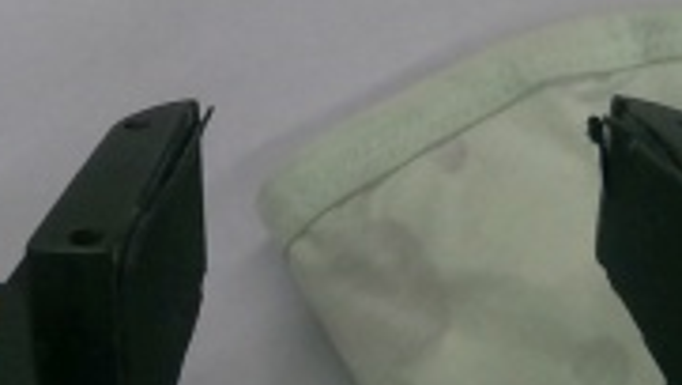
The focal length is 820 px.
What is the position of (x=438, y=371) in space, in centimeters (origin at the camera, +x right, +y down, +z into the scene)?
(1.4, 2.6, 12.3)

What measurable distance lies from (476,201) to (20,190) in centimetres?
8.6

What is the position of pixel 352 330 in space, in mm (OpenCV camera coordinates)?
(2, 22, 137)

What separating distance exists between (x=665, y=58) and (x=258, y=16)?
3.30 inches

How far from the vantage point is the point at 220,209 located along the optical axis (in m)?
0.155

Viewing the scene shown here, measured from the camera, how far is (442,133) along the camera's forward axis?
5.82 inches

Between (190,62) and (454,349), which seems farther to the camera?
(190,62)

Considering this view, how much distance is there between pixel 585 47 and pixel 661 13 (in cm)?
2.0

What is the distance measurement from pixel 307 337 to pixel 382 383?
0.060 ft

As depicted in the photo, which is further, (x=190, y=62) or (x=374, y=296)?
(x=190, y=62)

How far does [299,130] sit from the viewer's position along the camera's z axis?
0.162 metres

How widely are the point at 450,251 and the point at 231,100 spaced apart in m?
0.058

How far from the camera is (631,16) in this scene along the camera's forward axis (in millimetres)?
166

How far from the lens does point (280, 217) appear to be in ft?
0.492

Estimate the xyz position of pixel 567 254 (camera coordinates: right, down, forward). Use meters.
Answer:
(0.036, 0.010, 0.133)

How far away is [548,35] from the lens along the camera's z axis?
0.533ft

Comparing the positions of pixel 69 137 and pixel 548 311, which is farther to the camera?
pixel 69 137

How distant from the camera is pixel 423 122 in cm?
14.9

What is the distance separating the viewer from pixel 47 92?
0.542 feet

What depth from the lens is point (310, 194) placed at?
14.6 centimetres

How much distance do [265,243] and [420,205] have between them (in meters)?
0.031
